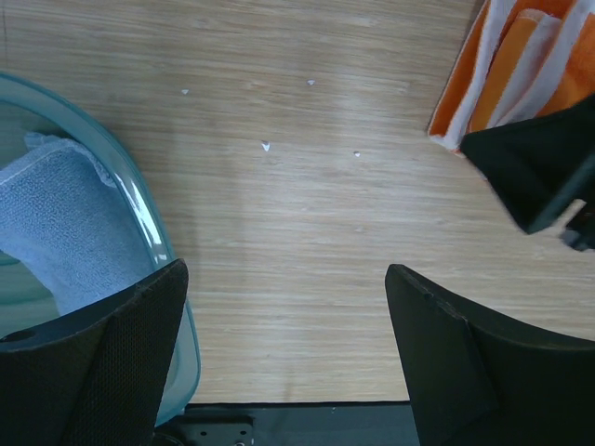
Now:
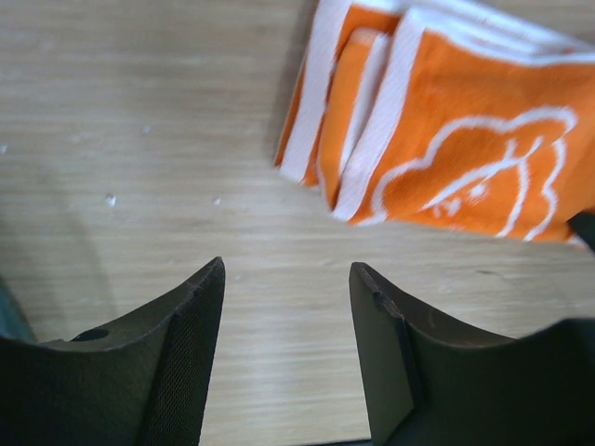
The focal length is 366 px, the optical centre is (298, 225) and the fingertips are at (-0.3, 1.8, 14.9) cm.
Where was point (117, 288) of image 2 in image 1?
[252, 231]
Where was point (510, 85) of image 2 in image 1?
out of view
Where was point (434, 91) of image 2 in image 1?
[584, 67]
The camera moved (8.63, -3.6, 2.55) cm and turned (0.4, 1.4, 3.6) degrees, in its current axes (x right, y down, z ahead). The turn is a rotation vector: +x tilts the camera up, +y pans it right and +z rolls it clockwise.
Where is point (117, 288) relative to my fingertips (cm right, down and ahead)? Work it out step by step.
Match in image 1: (252, 231)
Lens distortion: small
Corrected for the turn = (252, 231) rotated by (-0.4, -1.4, -3.6) degrees = (243, 237)
Disparity in x = 243 - 117 = 126 px
Pixels from centre = 243 - 298 = -55 px
Depth = (focal length * move right - pixels from centre * move ahead) / disparity = (366 * 8.63 - (-55) * 2.55) / 126 = (3158.58 - (-140.25)) / 126 = 3298.83 / 126 = 26.2 cm
Right of the camera ≈ -13.1 cm
Down from the camera ≈ 4.6 cm
Offset = (right, down, depth) - fingertips = (-13.1, 4.6, 26.2) - (-0.3, 1.8, 14.9) = (-12.8, 2.8, 11.3) cm
Between the fingers? no
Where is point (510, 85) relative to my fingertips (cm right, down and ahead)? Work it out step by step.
Match in image 1: out of view, so can't triangulate
Depth ≈ 21.9 cm
Right of the camera ≈ 12.9 cm
Down from the camera ≈ -8.5 cm
Offset = (right, down, depth) - fingertips = (12.9, -8.5, 21.9) - (-0.3, 1.8, 14.9) = (13.2, -10.3, 7.0) cm
Between the fingers? no
